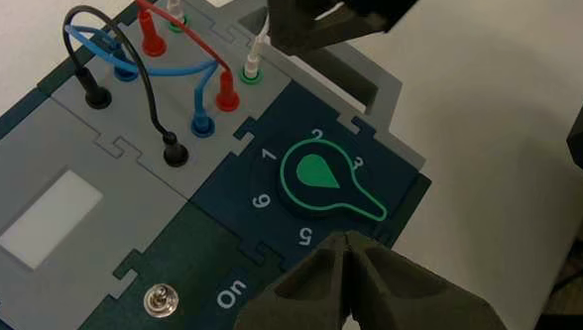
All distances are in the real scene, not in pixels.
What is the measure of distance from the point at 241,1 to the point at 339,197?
15.1 centimetres

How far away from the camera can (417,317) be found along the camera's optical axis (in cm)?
8.0

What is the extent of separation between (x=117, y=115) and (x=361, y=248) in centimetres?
18.6

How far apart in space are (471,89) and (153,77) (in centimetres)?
28.5

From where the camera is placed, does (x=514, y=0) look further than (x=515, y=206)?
Yes

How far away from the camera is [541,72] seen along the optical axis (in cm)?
41.2

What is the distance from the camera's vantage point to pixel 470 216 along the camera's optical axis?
1.167 ft

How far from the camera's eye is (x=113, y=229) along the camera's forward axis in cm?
23.4

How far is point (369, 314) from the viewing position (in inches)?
4.36

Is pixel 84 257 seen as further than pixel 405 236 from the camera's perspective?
No

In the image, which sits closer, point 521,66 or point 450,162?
point 450,162

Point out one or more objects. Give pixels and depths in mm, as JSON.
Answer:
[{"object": "green knob", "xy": [319, 177], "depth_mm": 234}]

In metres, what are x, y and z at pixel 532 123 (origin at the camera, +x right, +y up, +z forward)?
(0.229, 0.040, 0.393)

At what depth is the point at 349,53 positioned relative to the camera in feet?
0.947

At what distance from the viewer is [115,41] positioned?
266mm

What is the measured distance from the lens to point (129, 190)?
241 mm

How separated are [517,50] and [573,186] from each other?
0.476 feet

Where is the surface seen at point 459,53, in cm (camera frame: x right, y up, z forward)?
(16.3, 10.8, 40.6)
